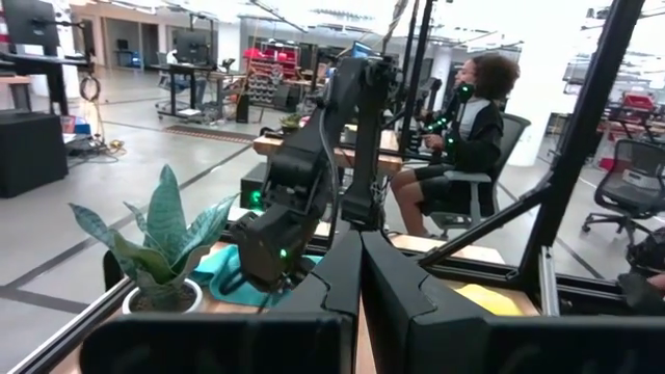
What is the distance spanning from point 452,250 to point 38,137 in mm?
3295

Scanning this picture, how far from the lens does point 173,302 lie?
461 millimetres

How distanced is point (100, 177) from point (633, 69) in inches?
238.62

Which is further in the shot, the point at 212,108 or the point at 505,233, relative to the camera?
the point at 212,108

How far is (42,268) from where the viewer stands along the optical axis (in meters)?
1.831

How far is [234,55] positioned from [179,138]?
1514 mm

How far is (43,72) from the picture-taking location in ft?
10.605

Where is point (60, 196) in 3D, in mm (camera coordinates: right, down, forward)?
(-2157, 57, 2621)

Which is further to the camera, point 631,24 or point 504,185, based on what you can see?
point 504,185

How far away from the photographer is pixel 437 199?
199.8 centimetres

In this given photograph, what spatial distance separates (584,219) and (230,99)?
4967 millimetres

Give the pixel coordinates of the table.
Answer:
[387, 163]

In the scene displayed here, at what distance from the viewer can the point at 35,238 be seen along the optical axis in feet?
6.841

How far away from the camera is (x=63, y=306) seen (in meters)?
1.603

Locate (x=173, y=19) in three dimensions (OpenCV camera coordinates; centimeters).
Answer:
(-236.6, -249.6, 488.1)

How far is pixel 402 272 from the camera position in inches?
2.93

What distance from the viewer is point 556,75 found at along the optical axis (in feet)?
13.755
